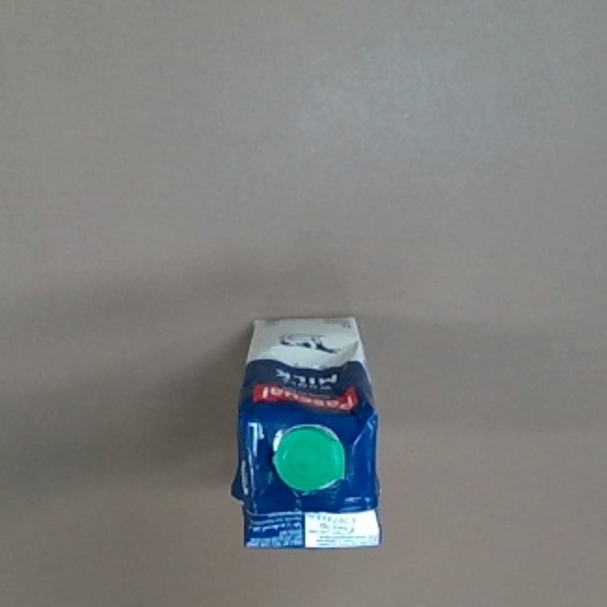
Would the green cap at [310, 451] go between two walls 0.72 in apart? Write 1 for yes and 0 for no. 0
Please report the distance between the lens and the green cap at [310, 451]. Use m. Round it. Roughly 0.34 m
